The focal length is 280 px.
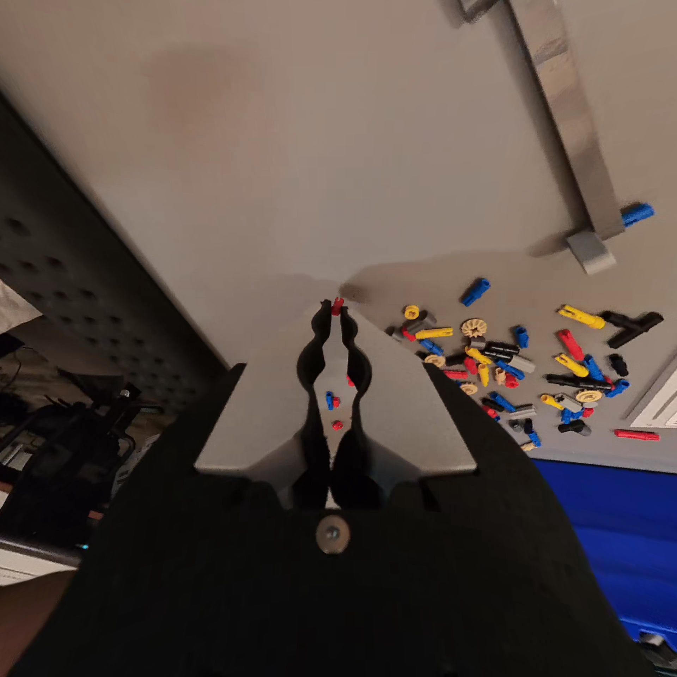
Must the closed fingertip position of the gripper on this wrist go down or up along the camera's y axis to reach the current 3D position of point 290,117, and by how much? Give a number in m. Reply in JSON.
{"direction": "up", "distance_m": 0.066}

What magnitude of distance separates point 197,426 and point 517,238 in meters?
0.14

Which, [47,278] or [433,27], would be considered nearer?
[433,27]

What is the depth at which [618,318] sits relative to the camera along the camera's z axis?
0.14m

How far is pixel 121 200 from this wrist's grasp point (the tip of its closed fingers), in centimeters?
12.2

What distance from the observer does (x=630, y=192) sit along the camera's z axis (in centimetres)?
10.1

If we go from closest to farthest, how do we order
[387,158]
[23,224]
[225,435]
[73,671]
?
[73,671] < [225,435] < [387,158] < [23,224]

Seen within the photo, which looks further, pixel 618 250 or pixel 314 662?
pixel 618 250

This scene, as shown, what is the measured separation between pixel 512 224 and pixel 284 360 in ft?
0.35

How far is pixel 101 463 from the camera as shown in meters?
1.71

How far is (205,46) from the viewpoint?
94 millimetres

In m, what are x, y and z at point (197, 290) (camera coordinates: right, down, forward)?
(-0.090, -0.031, 0.182)

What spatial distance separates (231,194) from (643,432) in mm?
302

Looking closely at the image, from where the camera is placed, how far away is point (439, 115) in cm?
9.6

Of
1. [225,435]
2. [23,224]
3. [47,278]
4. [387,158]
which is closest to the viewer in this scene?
[225,435]

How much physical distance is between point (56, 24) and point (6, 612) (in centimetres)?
41.5

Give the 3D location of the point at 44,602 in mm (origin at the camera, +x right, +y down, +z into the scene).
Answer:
(-249, 225, 241)

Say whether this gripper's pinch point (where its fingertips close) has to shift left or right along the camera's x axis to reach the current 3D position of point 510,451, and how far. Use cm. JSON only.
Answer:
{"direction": "right", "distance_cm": 4.2}

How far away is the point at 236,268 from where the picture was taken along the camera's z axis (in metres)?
0.16

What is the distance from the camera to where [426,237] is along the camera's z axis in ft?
0.42

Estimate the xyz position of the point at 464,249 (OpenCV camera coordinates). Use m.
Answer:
(0.057, -0.040, 0.129)

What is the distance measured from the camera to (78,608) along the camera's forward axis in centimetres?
4.5

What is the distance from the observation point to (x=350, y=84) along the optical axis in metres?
0.09

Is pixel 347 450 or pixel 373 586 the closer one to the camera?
pixel 373 586

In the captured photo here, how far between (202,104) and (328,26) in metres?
0.05

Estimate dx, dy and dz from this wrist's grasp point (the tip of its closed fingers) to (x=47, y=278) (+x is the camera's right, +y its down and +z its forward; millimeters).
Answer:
(-170, -20, 15)
